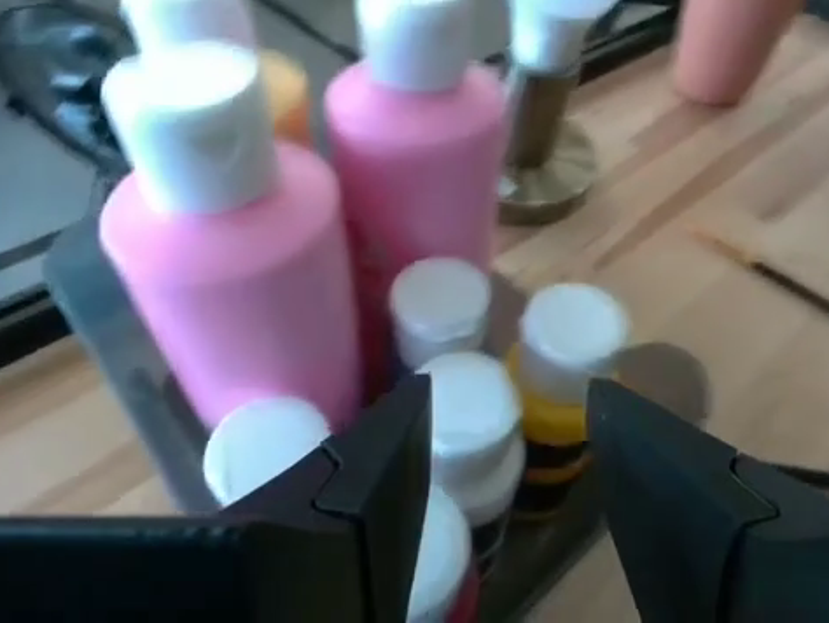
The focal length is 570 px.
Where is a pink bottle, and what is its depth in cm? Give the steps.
Position in the image: (221, 223)
Edges: (110, 255), (342, 225)
Size in the image = √((342 − 110)² + (255 − 225)²) = 234 px
True size ≈ 4.5 cm
Depth = focal length × true size ÷ size in the image = 570 × 4.5 ÷ 234 = 11.0 cm
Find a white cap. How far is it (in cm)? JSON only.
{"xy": [182, 95], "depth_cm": 9.7}
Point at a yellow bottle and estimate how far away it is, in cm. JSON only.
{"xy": [574, 326], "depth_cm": 14.6}
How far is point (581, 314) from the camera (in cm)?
14.9
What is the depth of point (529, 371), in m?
0.151
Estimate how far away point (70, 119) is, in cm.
131.1
